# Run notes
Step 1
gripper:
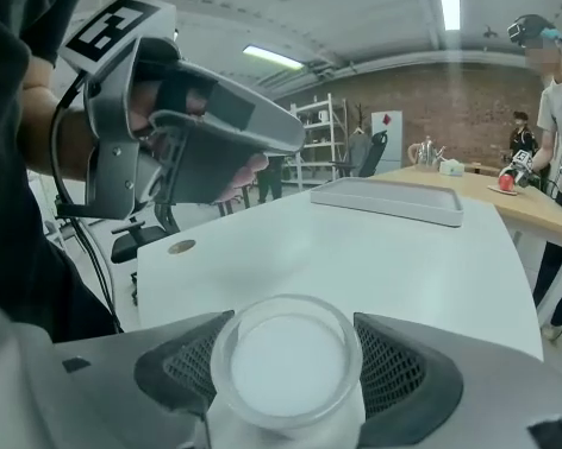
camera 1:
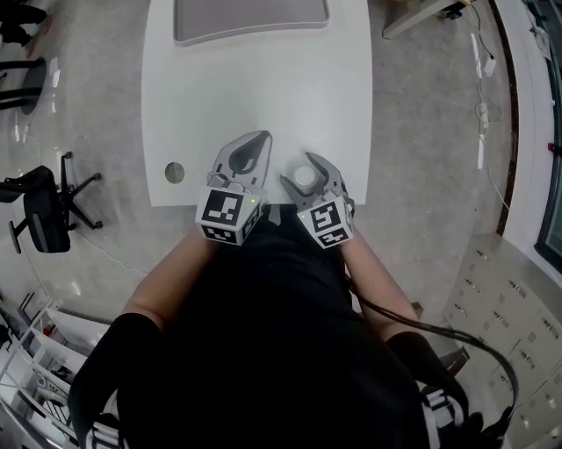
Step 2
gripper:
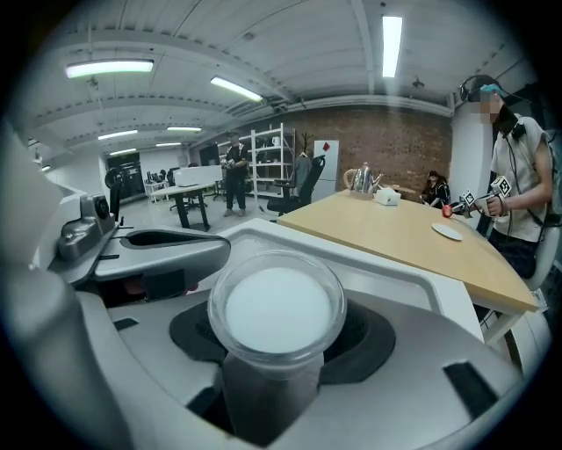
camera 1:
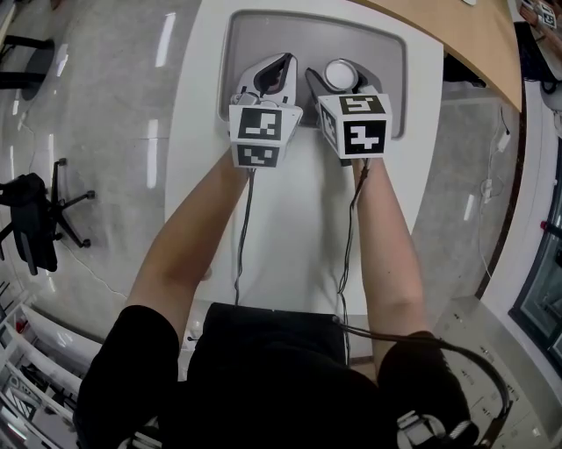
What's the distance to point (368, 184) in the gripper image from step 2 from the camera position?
approx. 29.6 inches

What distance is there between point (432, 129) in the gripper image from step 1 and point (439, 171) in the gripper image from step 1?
approx. 98.8 inches

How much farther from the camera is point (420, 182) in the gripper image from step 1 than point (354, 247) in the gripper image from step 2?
15.0 inches

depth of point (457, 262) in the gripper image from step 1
approx. 7.4 inches

